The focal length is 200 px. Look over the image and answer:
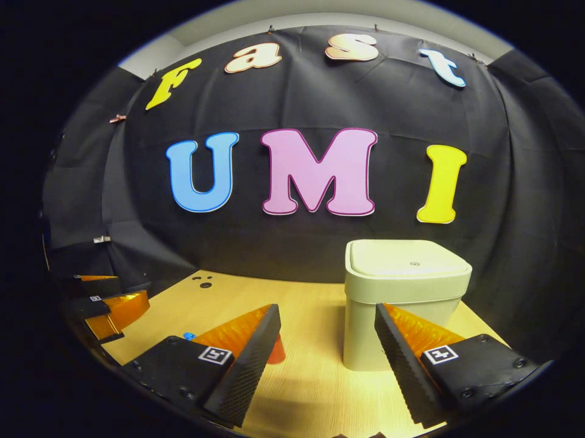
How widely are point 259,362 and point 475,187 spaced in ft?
2.592

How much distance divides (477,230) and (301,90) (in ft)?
2.822

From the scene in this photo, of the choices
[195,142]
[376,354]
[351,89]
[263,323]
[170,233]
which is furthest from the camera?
[170,233]

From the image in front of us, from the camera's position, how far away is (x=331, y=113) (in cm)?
50.7

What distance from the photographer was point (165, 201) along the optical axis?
2.203 feet

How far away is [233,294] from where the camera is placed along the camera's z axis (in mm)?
670

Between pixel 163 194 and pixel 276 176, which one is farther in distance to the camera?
pixel 163 194

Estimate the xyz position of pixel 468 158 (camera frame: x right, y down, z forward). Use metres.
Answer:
(0.587, -0.251, 0.435)

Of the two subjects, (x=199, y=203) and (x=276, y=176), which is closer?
(x=276, y=176)

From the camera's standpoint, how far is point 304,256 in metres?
0.688

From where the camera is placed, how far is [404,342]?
0.069 metres

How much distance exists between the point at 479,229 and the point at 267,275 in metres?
0.894

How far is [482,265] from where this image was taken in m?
0.527

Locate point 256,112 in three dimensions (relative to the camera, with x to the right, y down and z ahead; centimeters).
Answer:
(-13.0, -38.5, 54.0)

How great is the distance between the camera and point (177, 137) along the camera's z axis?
582 mm

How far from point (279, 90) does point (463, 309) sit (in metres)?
1.024

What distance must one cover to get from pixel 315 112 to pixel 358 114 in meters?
0.130

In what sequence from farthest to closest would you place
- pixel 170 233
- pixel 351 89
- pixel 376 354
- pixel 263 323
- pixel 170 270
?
pixel 170 270, pixel 170 233, pixel 351 89, pixel 376 354, pixel 263 323

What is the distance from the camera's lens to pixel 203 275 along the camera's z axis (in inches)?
32.66

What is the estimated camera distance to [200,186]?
636 mm

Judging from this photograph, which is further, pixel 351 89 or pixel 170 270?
pixel 170 270

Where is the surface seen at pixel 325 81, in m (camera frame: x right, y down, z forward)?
(0.079, -0.508, 0.478)

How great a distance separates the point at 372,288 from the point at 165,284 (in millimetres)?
987
